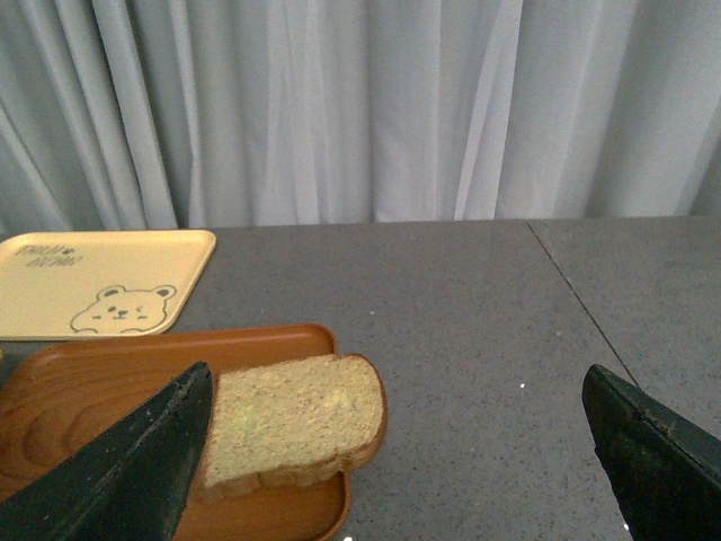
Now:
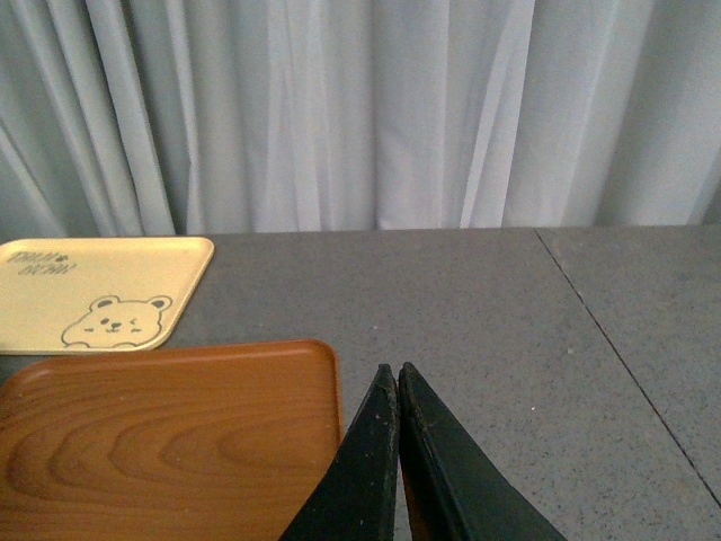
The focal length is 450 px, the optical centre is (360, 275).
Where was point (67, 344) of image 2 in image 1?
[76, 330]
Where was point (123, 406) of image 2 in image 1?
[132, 386]
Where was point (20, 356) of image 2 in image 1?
[32, 342]
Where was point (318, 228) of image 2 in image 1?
[316, 220]
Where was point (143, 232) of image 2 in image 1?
[146, 225]
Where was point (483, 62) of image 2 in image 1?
[474, 59]
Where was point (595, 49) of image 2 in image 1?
[581, 46]
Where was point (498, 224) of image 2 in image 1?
[491, 216]
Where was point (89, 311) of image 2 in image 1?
[96, 300]
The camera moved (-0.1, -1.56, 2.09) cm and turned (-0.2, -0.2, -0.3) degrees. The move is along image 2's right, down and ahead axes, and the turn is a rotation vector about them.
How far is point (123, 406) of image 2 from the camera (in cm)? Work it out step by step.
Match in image 1: (132, 386)
Lens distortion: small
Corrected for the turn = (132, 386) rotated by (0.2, 0.2, 0.3) degrees = (134, 383)
Parallax in y = 383 - 406 = -23 px
Pixels from centre = 383 - 275 = 108 px
Depth = (focal length * move down - pixels from centre * move ahead) / parallax = (450 * (-1.56) - 108 * 2.09) / (-23) = (-702 - 225.72) / (-23) = -927.72 / (-23) = 40.3 cm
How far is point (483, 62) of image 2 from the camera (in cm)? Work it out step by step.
Match in image 1: (474, 59)
Lens distortion: small
Corrected for the turn = (474, 59) rotated by (0.2, 0.2, 0.3) degrees = (477, 57)
Parallax in x = 477 - 483 = -6 px, too small to triangulate
Estimated depth ≈ 51.6 cm
